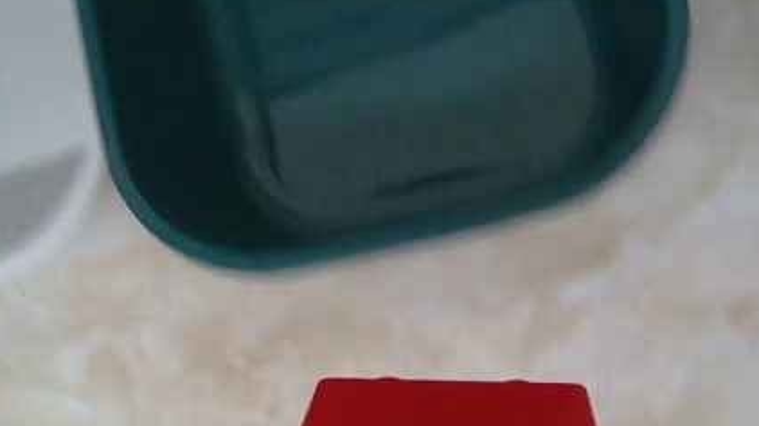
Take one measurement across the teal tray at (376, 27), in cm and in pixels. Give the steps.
Physical size ≈ 16.6 cm
Opposite edges: (85, 38), (686, 38)
Size in the image = 686 - 85 = 601 px
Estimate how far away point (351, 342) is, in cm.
25.6
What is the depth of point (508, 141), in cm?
24.6
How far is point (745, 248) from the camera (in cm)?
23.4
